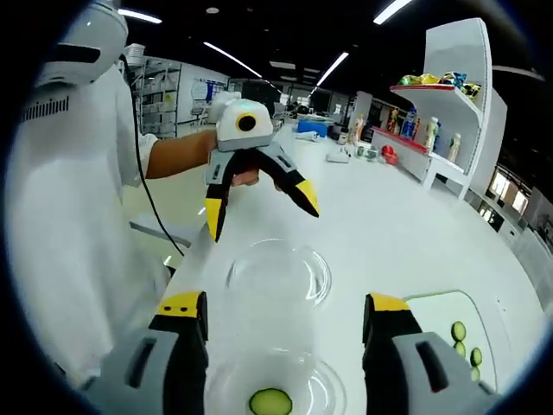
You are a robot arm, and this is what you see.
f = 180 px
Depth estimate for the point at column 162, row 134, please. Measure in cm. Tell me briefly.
About 357.4 centimetres.
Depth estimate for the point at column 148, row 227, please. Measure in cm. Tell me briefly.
About 35.4 centimetres.
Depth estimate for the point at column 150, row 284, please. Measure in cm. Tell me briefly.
About 23.7 centimetres.
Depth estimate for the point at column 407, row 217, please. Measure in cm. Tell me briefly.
About 37.5 centimetres.
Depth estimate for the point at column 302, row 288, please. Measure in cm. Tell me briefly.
About 18.9 centimetres.
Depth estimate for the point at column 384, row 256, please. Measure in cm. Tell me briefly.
About 25.2 centimetres.
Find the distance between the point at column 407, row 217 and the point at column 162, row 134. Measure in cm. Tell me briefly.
About 512.6 centimetres apart.
